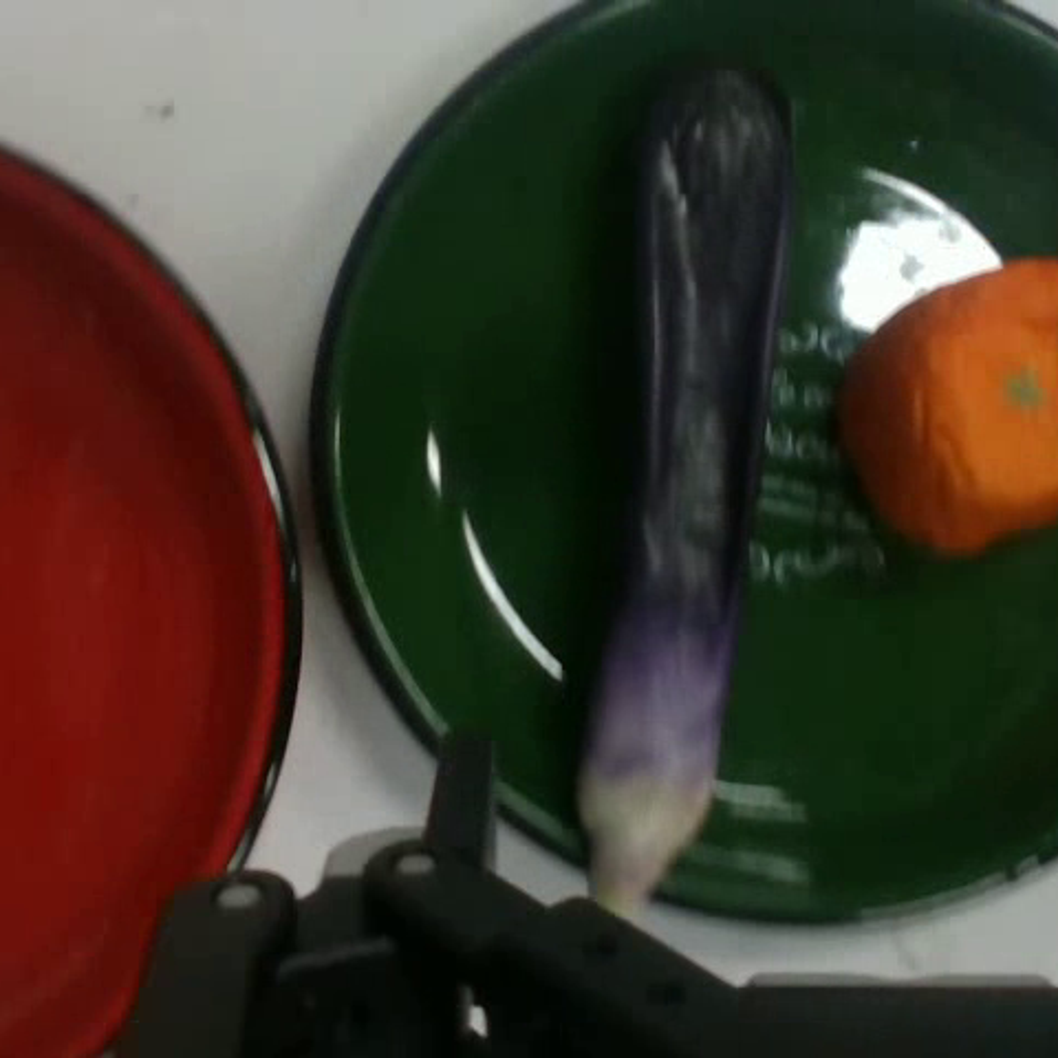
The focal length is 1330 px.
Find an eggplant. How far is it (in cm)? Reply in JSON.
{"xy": [717, 177], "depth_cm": 30.1}
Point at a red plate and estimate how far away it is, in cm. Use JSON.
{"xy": [80, 605], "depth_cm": 31.8}
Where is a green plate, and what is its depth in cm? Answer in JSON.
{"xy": [926, 710], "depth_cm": 31.5}
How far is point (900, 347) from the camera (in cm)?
30.0
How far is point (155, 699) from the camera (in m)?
0.315
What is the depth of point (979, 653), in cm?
31.7
